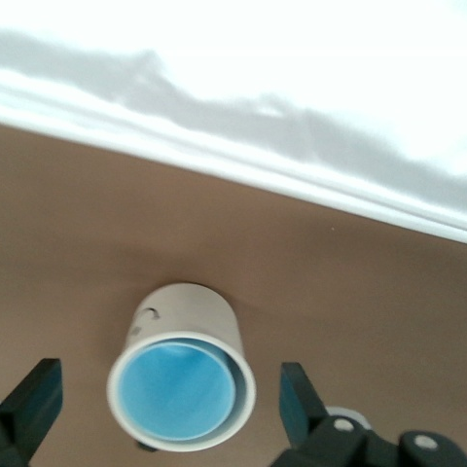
Query: In the approach direction, what's the distance between the fingertips and the blue cup? No need to be exact. Answer in a sentence.
Result: The gripper's remaining advance to be level with the blue cup is 9 cm.
Query: What translation, sideways and vertical only, points the jaws at the blue cup? No need to be exact. Answer in a sentence.
Result: To center the blue cup on the tool axis, the gripper moves 1 cm to the left and 5 cm down.
